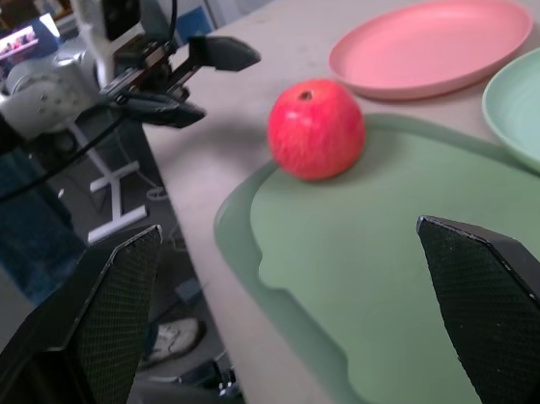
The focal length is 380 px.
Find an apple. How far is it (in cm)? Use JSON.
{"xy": [315, 123], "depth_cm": 27.3}
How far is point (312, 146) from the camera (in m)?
0.28
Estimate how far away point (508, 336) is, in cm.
6.7
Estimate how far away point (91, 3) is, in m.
0.28
